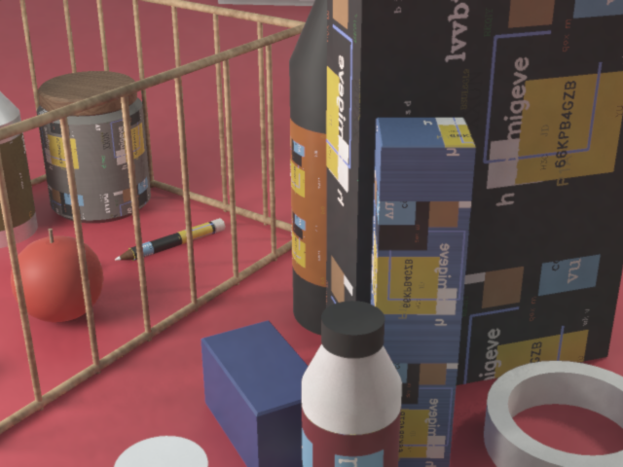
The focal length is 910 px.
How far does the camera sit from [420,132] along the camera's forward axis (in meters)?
0.442

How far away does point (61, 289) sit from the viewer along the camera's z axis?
0.622m

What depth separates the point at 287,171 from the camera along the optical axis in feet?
2.938

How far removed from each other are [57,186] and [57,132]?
51 millimetres

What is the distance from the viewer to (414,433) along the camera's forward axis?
505 millimetres

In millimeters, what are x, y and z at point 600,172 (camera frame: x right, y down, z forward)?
(171, -36, 542)

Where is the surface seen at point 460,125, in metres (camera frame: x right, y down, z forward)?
(0.074, -0.053, 0.451)

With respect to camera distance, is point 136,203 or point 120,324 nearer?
point 136,203

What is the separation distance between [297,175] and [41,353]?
21.2 cm

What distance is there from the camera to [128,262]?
73.3cm

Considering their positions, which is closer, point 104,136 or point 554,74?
point 554,74

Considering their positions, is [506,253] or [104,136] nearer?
[506,253]

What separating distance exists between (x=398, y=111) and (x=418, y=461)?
7.71 inches

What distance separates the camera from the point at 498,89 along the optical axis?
49.7cm

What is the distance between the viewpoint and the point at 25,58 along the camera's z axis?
1.246m

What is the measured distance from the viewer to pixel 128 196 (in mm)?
792

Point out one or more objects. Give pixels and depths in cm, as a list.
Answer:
- box (422, 270): 45.8 cm
- jar (93, 148): 75.9 cm

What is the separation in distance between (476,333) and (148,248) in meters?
0.292
